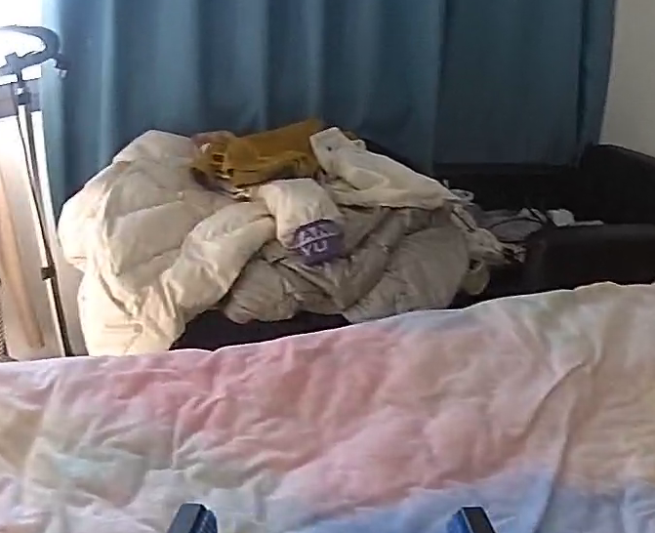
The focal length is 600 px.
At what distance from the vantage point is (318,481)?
1.673 ft

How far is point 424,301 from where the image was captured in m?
1.228

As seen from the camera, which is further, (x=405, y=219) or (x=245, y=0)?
(x=245, y=0)

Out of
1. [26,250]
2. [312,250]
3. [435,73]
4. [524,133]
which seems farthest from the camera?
[524,133]

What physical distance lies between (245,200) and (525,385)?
795 millimetres

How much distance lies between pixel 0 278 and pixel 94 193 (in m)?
0.378

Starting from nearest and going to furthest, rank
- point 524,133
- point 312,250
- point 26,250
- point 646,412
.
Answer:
point 646,412, point 312,250, point 26,250, point 524,133

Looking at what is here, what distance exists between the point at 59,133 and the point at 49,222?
257mm

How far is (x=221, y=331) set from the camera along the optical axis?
1149mm

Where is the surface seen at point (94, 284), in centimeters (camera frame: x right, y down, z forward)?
(-45.6, 2.5, 111.6)

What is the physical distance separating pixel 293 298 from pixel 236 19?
31.73 inches

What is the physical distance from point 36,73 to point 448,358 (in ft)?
3.453

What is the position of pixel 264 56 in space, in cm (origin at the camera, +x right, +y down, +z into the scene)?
(-16.3, -55.9, 151.0)

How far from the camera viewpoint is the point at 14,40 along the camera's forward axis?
1066 mm

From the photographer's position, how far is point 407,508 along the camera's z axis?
1.579ft

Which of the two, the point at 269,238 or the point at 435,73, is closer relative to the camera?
the point at 269,238

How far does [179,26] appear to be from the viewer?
142.3cm

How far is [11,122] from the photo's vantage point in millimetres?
1378

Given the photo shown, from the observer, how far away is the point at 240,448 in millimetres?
545

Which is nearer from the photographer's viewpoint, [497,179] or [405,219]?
[405,219]

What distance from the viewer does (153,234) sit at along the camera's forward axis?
1.155 meters

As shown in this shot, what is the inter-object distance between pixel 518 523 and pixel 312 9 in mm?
1384

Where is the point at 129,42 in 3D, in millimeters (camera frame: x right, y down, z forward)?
(-493, -585, 1396)
